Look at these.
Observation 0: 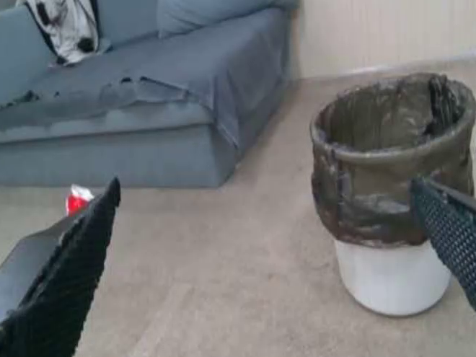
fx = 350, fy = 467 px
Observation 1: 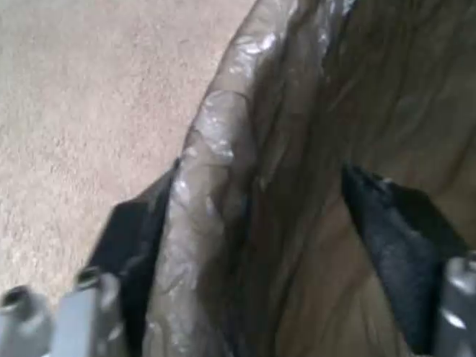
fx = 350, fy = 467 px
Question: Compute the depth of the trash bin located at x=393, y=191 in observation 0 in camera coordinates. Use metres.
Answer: Around 0.52 m.

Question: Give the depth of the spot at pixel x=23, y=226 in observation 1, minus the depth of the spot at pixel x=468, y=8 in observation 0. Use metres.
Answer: -1.03 m.

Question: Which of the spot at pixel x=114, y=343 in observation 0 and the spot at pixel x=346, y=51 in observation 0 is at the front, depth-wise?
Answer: The spot at pixel x=114, y=343 in observation 0.

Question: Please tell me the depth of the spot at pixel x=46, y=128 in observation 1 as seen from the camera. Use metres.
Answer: Around 0.39 m.

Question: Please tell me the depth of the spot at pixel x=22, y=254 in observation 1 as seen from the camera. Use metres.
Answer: Around 0.34 m.

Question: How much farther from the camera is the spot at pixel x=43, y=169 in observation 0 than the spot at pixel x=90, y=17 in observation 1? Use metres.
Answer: 1.06 m.

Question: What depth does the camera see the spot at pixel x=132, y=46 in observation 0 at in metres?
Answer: Around 1.72 m.

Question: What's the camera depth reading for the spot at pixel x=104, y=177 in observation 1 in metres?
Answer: Around 0.37 m.

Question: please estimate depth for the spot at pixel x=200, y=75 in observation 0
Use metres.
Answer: Around 1.03 m.

